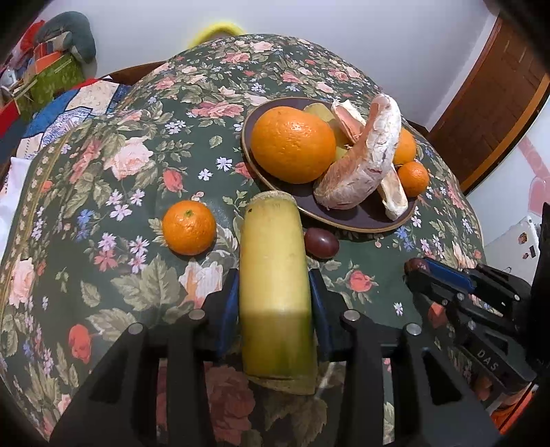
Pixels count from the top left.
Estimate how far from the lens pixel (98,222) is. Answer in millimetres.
108mm

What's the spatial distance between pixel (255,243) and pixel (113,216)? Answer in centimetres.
10.5cm

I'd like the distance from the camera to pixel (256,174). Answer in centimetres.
17.0cm

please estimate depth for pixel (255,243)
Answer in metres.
0.110m

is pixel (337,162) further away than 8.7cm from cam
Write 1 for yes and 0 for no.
1

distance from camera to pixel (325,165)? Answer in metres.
0.150m

